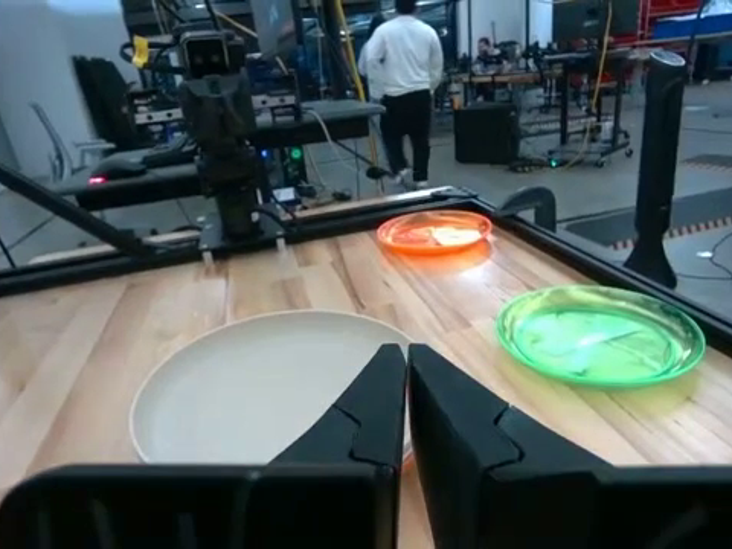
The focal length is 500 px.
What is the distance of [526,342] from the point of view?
0.43m

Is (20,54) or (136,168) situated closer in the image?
(136,168)

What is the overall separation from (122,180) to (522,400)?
3.299ft

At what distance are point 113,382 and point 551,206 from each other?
60.8 centimetres

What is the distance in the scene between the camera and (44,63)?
178.45 inches

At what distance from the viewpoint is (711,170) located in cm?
377.1

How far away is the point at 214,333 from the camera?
395 millimetres

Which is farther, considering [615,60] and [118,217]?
[615,60]

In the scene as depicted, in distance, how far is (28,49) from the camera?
4473 mm

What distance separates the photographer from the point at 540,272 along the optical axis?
556 millimetres

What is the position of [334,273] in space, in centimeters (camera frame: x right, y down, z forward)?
(-3.9, -0.1, 61.7)

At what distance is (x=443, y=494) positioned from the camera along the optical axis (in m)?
0.08

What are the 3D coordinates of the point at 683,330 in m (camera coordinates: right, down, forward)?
(0.261, 0.046, 0.403)

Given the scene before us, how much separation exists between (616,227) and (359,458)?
10.616 ft

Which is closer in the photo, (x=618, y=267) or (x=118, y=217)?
(x=618, y=267)

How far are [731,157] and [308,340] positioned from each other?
4.83 metres

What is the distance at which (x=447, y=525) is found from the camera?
76 millimetres

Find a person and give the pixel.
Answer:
[404,69]
